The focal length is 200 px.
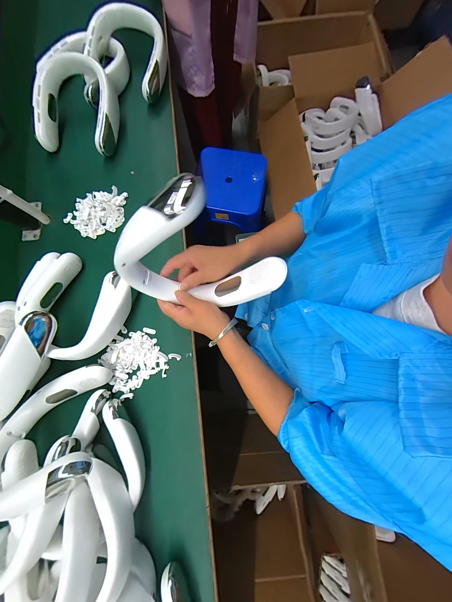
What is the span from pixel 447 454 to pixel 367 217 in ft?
0.64

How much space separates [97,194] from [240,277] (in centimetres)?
44.5

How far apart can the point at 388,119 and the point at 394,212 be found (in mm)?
1554

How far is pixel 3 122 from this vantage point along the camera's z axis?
1.761 ft

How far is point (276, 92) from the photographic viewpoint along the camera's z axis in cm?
100.1

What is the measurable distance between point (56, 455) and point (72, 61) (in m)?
0.80

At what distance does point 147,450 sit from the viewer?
1.285 feet

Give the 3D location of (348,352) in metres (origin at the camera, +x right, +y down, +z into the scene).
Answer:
(0.134, 0.056, 0.223)

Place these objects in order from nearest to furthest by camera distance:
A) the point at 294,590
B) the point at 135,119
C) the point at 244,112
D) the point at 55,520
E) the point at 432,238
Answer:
1. the point at 432,238
2. the point at 55,520
3. the point at 135,119
4. the point at 294,590
5. the point at 244,112

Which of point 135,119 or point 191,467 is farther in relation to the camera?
point 135,119

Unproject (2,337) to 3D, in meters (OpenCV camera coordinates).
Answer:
(-0.462, 0.076, 0.423)

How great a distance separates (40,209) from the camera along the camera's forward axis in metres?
0.51

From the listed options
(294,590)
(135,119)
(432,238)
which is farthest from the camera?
(294,590)

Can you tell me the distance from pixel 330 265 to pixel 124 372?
16.86 inches

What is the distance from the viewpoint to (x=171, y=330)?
451 millimetres

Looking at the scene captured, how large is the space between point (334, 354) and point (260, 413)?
186 mm

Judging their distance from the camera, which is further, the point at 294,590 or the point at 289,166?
the point at 289,166

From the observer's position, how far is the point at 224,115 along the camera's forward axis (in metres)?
1.11

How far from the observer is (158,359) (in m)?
0.43

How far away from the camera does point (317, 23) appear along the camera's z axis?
1199 millimetres

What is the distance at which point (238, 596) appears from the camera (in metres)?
0.63

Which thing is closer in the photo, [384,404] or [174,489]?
[384,404]

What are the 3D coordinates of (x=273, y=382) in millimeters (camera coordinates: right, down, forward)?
(81, 141, 353)
